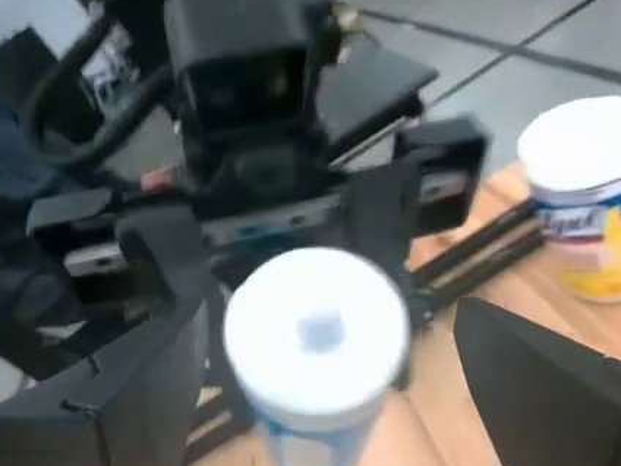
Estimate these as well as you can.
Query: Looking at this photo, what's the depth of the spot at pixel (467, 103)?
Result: roughly 259.7 cm
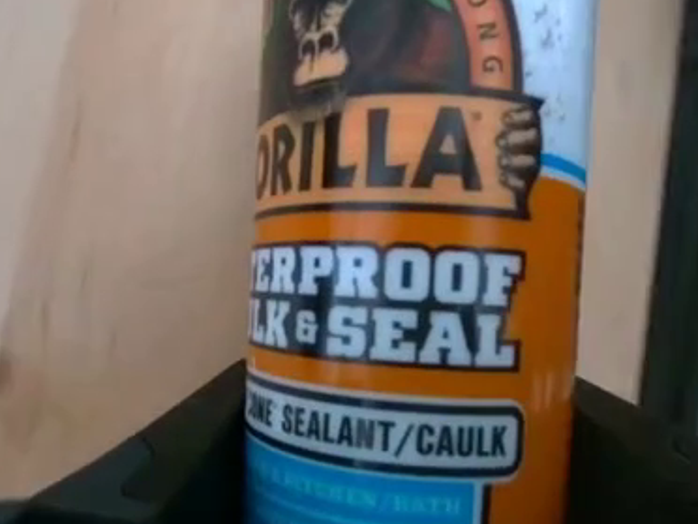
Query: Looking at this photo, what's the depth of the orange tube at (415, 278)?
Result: roughly 6.8 cm
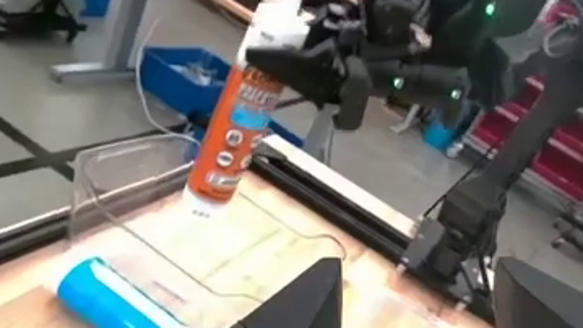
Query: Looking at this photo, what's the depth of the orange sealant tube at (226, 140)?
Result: roughly 51.4 cm
